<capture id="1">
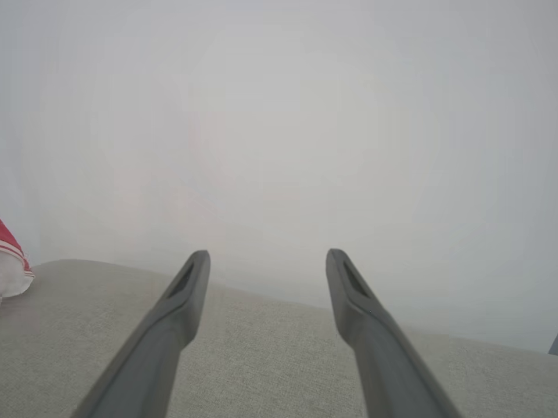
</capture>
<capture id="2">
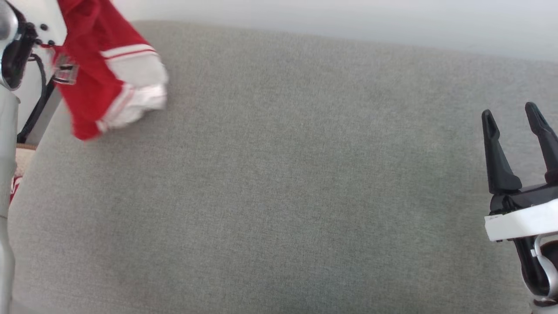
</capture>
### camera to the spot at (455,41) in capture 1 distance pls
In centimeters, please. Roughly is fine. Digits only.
40

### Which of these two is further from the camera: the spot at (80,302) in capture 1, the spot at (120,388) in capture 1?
spot at (80,302) in capture 1

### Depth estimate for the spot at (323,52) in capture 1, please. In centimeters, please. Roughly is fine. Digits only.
45

